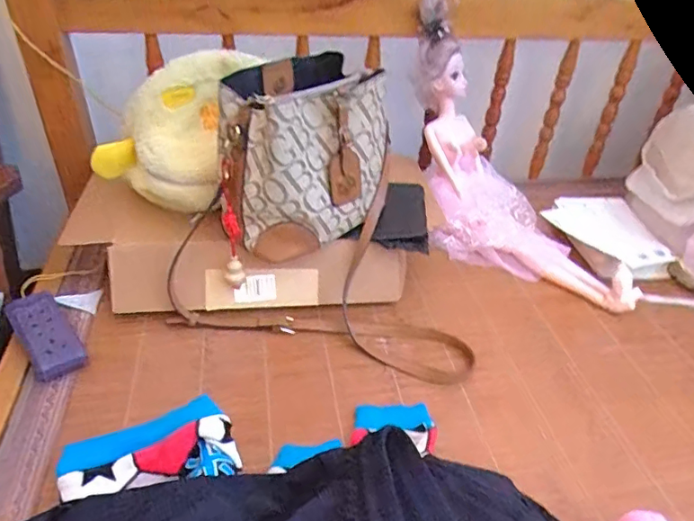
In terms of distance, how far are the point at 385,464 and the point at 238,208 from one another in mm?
355

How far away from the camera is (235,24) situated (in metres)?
0.755

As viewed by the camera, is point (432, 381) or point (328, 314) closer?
point (432, 381)

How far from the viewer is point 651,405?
1.939 feet

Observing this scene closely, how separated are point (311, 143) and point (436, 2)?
35.0 centimetres

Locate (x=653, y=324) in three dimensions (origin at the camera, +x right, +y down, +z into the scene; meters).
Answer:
(0.402, 0.084, 0.699)

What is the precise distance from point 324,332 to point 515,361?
0.764 feet

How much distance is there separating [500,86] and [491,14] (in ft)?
0.370

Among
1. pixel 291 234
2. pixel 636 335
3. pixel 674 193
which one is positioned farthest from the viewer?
pixel 674 193

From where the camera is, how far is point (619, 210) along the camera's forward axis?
3.005ft

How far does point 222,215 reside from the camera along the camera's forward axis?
619 millimetres

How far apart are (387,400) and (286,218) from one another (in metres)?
0.233

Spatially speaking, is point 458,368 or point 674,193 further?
point 674,193

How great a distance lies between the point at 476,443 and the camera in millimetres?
537

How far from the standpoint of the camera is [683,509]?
1.590 ft

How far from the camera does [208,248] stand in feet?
2.083

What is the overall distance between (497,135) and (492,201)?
173mm

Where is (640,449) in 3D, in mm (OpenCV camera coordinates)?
(299, 192, 541)

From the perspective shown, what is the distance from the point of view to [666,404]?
0.594 meters

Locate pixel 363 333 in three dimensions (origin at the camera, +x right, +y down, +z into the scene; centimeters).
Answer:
(2.0, 9.1, 65.7)

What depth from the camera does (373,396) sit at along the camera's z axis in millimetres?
578

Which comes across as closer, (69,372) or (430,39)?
(69,372)

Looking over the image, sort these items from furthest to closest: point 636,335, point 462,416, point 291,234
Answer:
point 636,335, point 291,234, point 462,416
